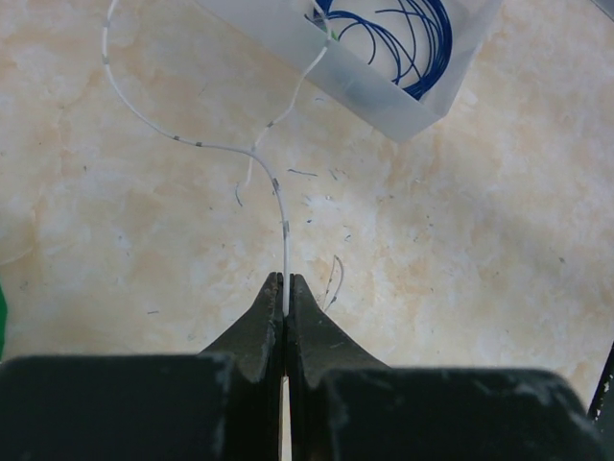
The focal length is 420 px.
Q: Given 20 centimetres, is pixel x=449, y=65 nearer the camera than that? Return JSON.
A: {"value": false}
Q: Tell me the distance from the viewpoint to pixel x=228, y=303. Report lengths in centimeters. Return JSON.
A: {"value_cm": 29.7}
Q: Which one is closer to the lens, pixel x=74, y=99 or pixel x=338, y=166, in this image? Return JSON.
A: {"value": "pixel x=74, y=99"}
